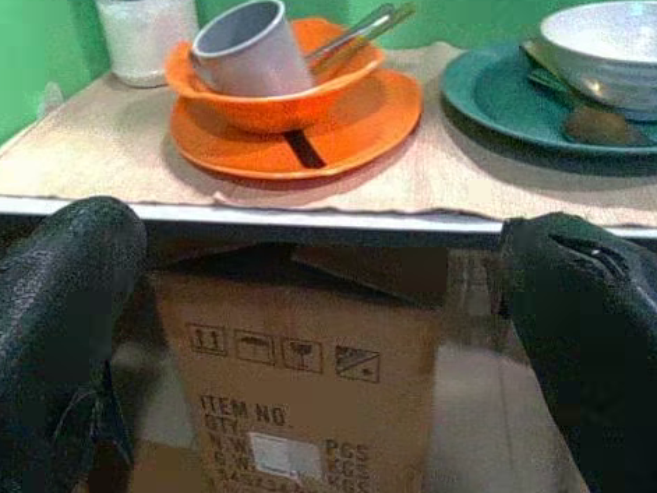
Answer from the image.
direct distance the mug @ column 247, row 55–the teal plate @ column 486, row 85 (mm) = 219
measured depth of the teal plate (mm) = 496
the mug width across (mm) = 81
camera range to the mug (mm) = 424
